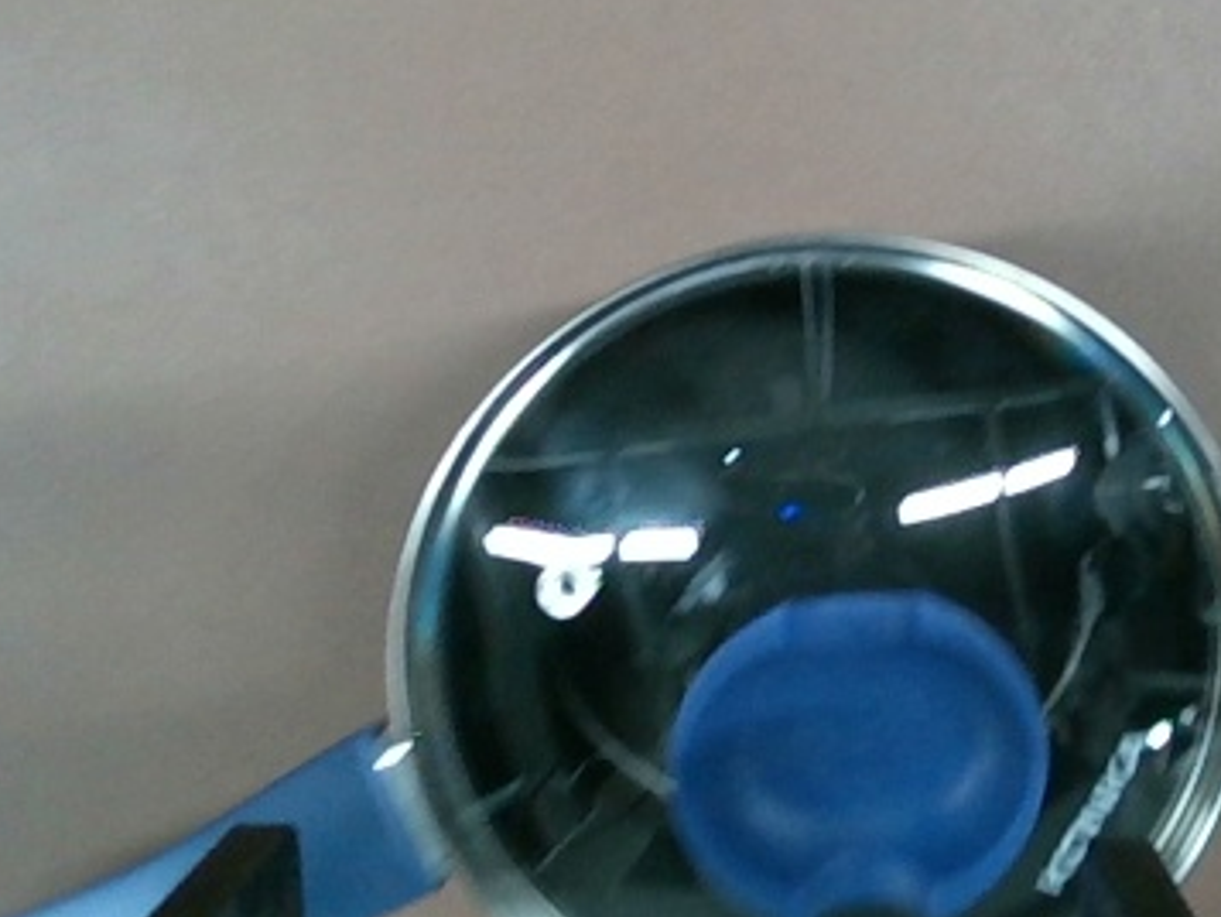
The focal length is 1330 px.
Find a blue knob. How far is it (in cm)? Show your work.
Position in the image: (867, 757)
Edge pixels: (672, 774), (1051, 748)
Span in pixels = √((1051 − 672)² + (774 − 748)²) = 380 px
Actual span ≈ 6.0 cm
Distance from the camera = focal length × actual span ÷ span in pixels = 1330 × 6.0 ÷ 380 = 21.0 cm
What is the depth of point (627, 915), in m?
0.27
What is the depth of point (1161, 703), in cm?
26.2
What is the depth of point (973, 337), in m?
0.25
